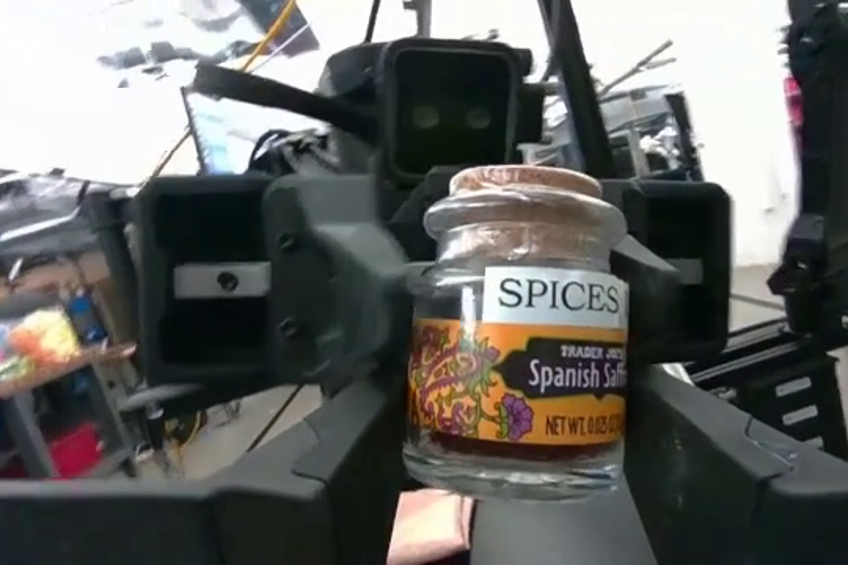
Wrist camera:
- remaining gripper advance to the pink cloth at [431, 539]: 27.8 cm
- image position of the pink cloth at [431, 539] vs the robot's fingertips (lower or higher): lower
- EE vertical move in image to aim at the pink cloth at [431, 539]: down
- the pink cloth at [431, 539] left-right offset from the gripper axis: 4.4 cm left
